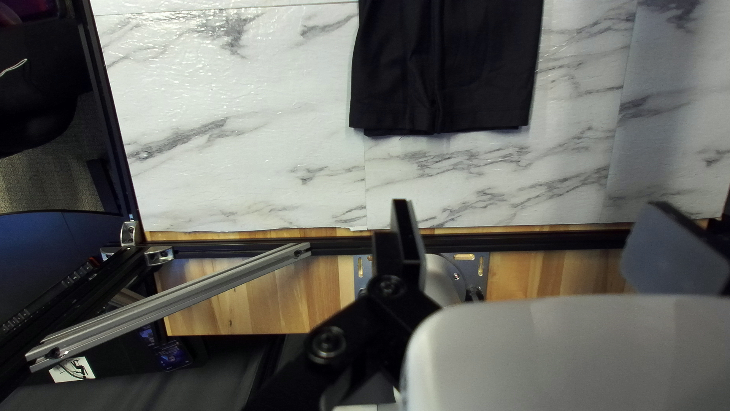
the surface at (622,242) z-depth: 52.8 cm.
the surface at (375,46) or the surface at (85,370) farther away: The surface at (85,370).
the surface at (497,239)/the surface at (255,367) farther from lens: The surface at (255,367).
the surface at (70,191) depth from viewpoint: 149.0 cm.
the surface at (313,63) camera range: 47.2 cm.
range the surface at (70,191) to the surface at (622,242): 170.6 cm.
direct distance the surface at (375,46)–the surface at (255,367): 85.8 cm.
